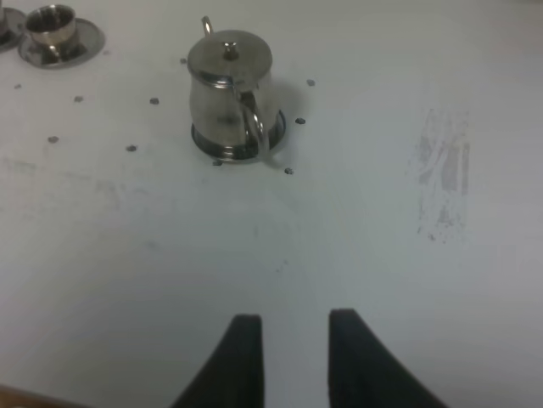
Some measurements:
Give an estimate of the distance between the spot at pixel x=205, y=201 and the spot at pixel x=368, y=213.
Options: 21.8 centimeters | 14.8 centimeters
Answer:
14.8 centimeters
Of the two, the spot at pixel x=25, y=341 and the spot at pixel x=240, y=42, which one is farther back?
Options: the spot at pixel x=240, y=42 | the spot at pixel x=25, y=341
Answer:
the spot at pixel x=240, y=42
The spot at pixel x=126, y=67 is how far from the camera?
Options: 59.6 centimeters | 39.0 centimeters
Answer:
59.6 centimeters
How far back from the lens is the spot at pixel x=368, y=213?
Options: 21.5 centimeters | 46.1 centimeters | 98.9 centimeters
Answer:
46.1 centimeters
